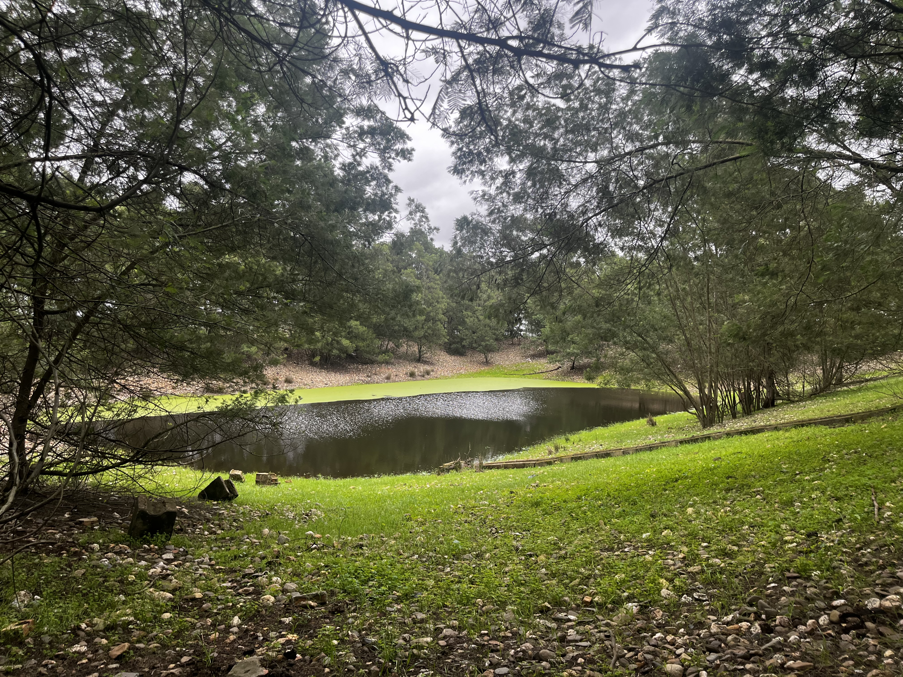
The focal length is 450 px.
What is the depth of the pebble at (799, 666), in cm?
234.6
